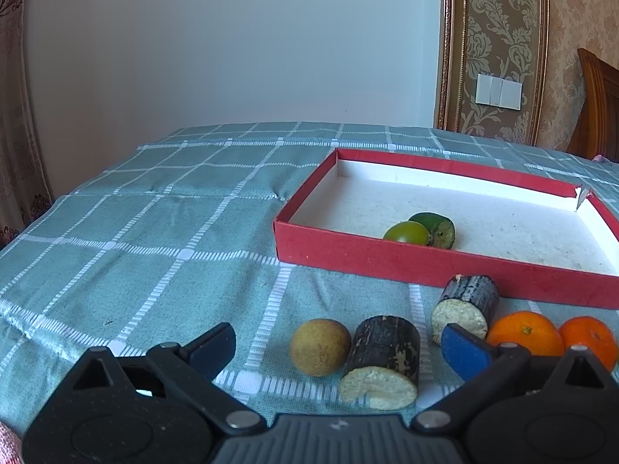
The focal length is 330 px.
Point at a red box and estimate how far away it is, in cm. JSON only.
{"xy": [435, 268], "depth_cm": 20.3}
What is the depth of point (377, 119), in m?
0.86
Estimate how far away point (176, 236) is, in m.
0.26
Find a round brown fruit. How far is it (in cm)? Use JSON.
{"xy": [320, 353], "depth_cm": 14.4}
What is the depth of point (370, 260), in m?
0.21
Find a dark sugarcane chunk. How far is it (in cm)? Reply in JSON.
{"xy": [383, 370], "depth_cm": 12.4}
